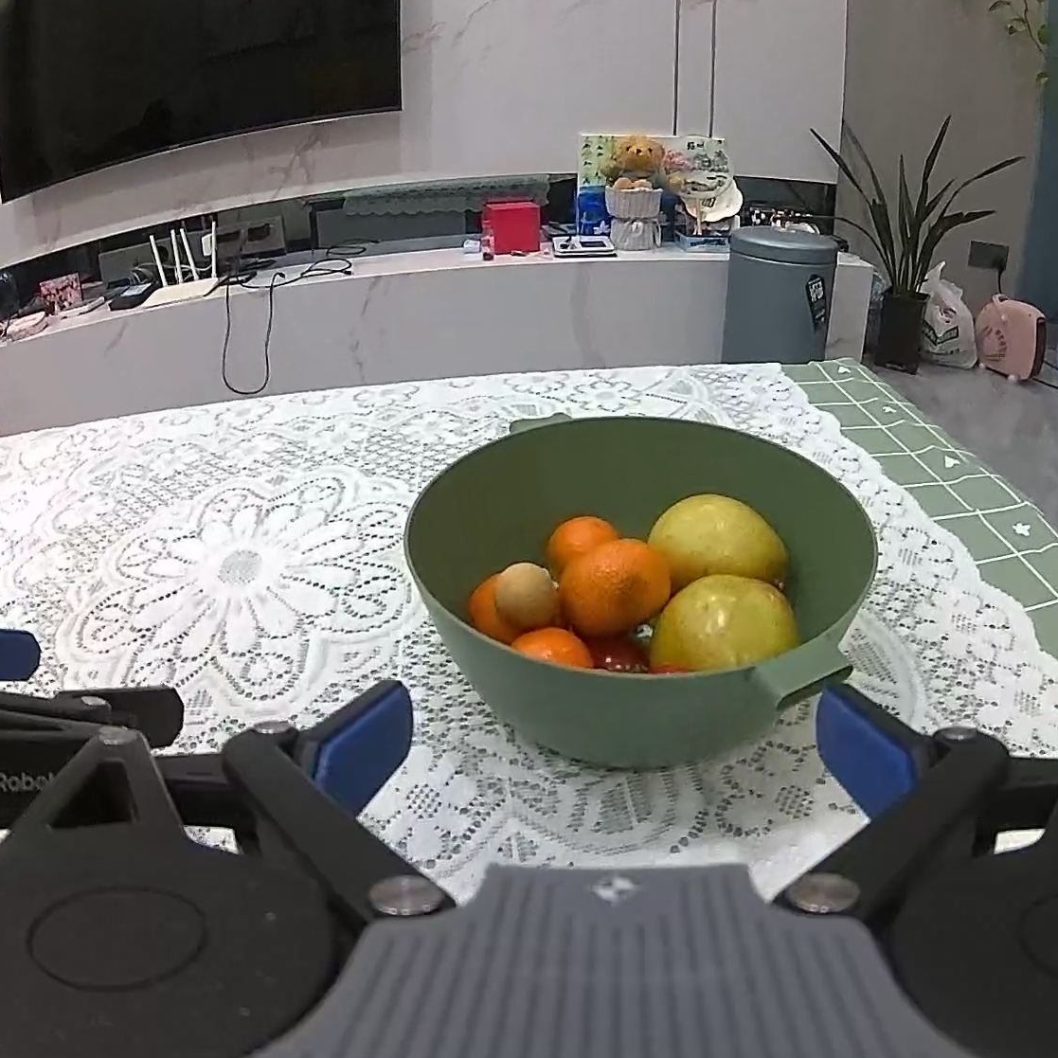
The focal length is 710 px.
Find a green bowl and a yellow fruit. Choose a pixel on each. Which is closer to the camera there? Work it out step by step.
Green bowl: pixel (487, 514), depth ≈ 35.0 cm
Yellow fruit: pixel (524, 587), depth ≈ 28.8 cm
Depths: 28.8 < 35.0
Closer to the camera: yellow fruit
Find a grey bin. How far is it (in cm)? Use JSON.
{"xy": [781, 271], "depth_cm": 144.9}
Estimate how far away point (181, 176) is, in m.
1.480
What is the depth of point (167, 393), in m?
1.544
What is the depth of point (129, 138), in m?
1.318
